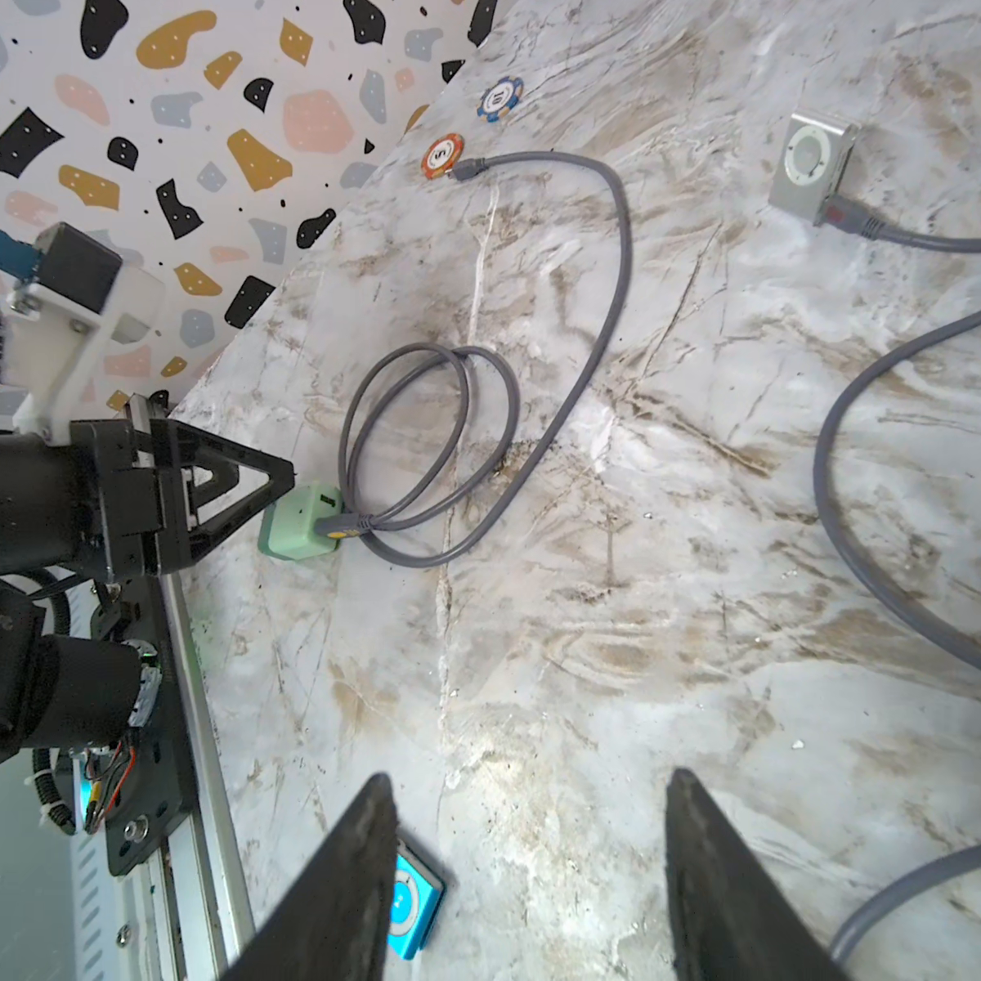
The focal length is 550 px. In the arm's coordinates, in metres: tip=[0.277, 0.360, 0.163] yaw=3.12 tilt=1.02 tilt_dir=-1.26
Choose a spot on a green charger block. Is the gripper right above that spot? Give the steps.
Green charger block: at (288, 539)
Going straight down, the gripper lands at: (706, 797)
Offset right in the image ≈ -0.225 m
Offset up in the image ≈ 0.125 m
Image right, in the arm's axes = (cos(yaw), sin(yaw)) = (cos(3.12), sin(3.12)) = (-1.000, 0.022)
Image up, in the arm's axes = (-sin(yaw), cos(yaw)) = (-0.022, -1.000)
Move = offset right · image right + offset up · image up = -0.225 · (-1.000, 0.022) + 0.125 · (-0.022, -1.000) = (0.222, -0.130) m
Target = tip + move = (0.277, 0.360) + (0.222, -0.130) = (0.499, 0.230) m
Length of the move = √(0.222² + (-0.130)²) = 0.257 m
Lined up (within 0.02 m)? 0.257 ≥ 0.02, so no
